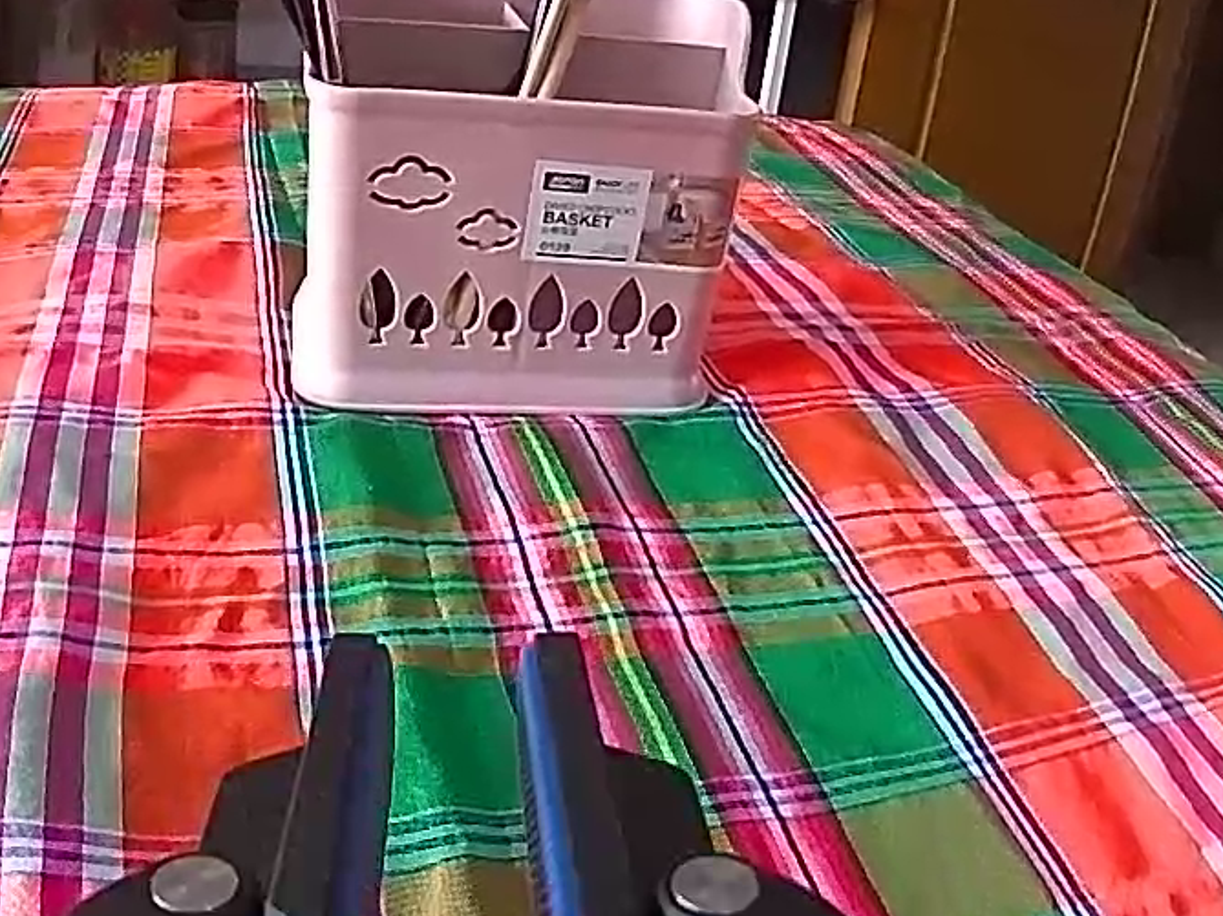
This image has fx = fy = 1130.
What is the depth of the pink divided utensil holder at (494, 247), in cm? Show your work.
Physical span ≈ 14.0 cm
Edge pixels: (307, 175), (734, 202)
Span in pixels = sqrt((734 - 307)^2 + (202 - 175)^2) = 428 px
Depth = focal length * physical span / span in pixels = 1130 * 14.0 / 428 = 37.0 cm
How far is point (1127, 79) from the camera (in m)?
1.667
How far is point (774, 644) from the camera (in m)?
0.294
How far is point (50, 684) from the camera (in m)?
0.251
